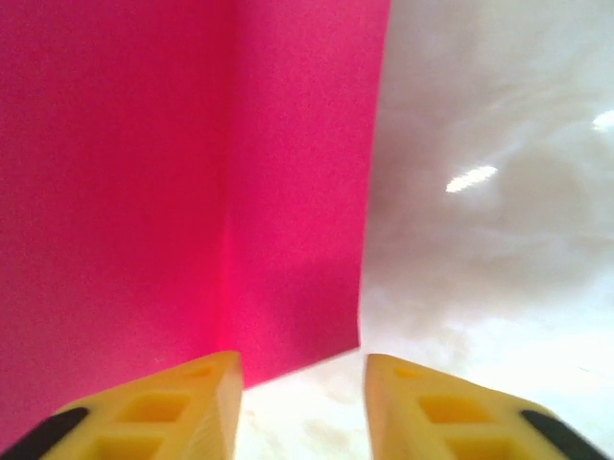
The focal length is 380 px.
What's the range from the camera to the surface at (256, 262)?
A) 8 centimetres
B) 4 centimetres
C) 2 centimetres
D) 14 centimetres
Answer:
D
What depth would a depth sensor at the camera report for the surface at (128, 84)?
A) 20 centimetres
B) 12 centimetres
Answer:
B
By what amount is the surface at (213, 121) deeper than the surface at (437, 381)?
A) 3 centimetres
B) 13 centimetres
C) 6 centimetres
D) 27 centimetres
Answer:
C
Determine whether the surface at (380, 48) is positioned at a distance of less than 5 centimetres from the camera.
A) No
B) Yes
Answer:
A
